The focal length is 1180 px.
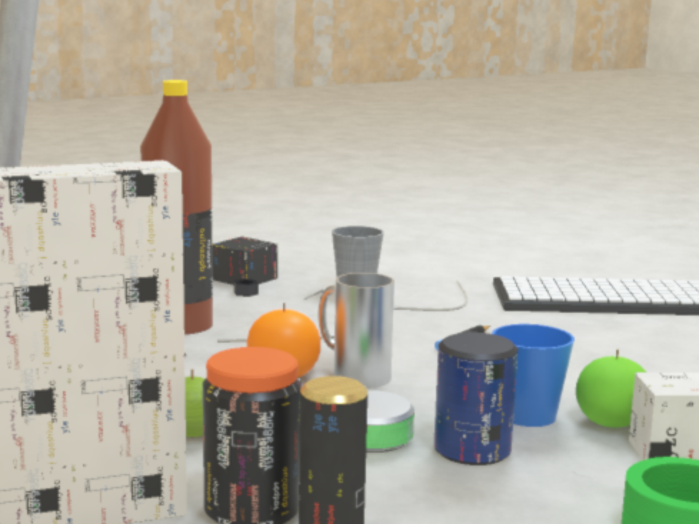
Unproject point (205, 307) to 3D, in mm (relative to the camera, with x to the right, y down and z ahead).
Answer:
(-182, 58, 1474)

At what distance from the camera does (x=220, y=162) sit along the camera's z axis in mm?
2720

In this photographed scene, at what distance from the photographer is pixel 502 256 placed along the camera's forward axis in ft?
6.222

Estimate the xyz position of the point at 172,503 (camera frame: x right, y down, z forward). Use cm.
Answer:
(-14.9, 20.3, 97.9)

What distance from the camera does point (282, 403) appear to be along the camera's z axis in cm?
93.9

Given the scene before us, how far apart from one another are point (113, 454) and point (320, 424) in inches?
7.10

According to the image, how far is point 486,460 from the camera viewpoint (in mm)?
1100

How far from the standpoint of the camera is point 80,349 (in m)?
0.917

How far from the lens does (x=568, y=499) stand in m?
1.041

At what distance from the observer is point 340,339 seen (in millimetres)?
1295

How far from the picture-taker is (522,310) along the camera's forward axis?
62.87 inches

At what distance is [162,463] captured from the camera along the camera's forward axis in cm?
96.7

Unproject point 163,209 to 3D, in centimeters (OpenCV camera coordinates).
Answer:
(-14.5, -4.1, 91.5)

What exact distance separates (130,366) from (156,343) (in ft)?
0.090
